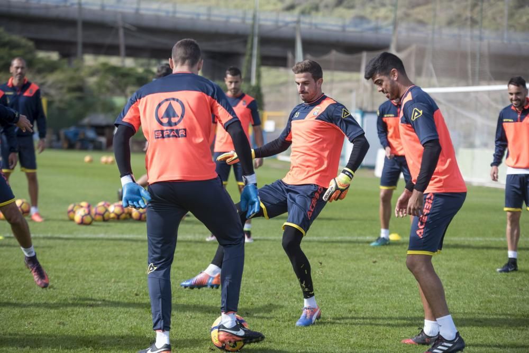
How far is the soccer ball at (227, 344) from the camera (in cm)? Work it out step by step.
Edges: (211, 327), (248, 327)
True size ≈ 29.2 cm
Size in pixels = 248 - 211 = 37 px
Focal length ≈ 620 px
Depth = focal length * true size / size in pixels = 620 * 29.2 / 37 = 489.3 cm
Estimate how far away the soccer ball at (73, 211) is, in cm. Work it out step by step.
Edges: (78, 203), (68, 219)
True size ≈ 38.2 cm
Size in pixels = sqrt((78 - 68)^2 + (219 - 203)^2) = 19 px
Depth = focal length * true size / size in pixels = 620 * 38.2 / 19 = 1246.5 cm
